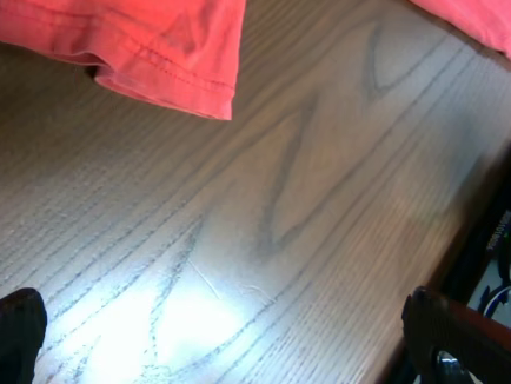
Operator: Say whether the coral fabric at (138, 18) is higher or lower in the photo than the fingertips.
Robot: Higher
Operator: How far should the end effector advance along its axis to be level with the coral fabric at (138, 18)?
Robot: About 129 millimetres
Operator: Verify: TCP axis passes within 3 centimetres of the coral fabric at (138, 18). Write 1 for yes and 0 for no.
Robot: 0
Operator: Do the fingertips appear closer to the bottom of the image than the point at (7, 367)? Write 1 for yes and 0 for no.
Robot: 0
